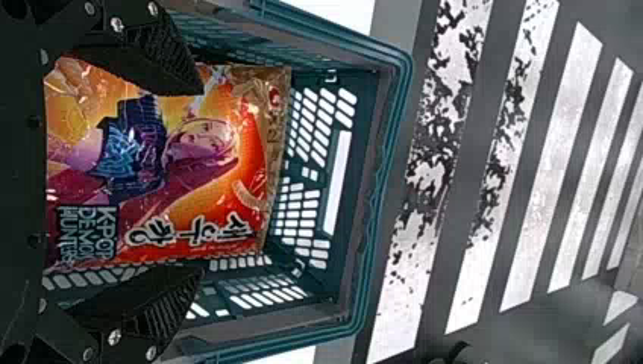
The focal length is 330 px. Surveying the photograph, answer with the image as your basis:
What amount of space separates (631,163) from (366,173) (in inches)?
199.61

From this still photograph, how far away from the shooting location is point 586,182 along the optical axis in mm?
3114

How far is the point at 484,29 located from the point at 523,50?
1.471ft

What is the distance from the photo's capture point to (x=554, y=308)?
341.7 cm

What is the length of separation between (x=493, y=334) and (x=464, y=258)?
105.1cm

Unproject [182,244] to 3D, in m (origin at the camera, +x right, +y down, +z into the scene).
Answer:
(-0.107, 0.050, 0.254)

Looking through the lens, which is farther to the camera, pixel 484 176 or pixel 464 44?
pixel 484 176

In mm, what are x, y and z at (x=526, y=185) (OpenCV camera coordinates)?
(1507, 39, 2398)

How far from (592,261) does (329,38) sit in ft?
16.142

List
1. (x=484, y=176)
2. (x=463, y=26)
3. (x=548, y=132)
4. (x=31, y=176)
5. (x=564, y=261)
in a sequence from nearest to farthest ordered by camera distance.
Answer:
(x=31, y=176) → (x=463, y=26) → (x=484, y=176) → (x=548, y=132) → (x=564, y=261)

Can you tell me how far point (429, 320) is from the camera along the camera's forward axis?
2.058 m

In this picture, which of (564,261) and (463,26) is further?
(564,261)

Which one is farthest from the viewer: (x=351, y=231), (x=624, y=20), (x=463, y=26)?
(x=624, y=20)

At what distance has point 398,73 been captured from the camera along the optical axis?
223 mm

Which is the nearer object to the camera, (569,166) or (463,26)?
(463,26)

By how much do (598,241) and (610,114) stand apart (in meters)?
1.574

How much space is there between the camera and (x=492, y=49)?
179.2 centimetres

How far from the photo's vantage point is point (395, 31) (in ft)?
4.516

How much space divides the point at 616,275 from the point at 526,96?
4.253m

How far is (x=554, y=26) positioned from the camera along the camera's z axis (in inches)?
83.49

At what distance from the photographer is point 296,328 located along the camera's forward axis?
224 mm

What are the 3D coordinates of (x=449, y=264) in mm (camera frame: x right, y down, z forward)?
(796, 525, 2040)

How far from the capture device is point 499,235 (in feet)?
7.647
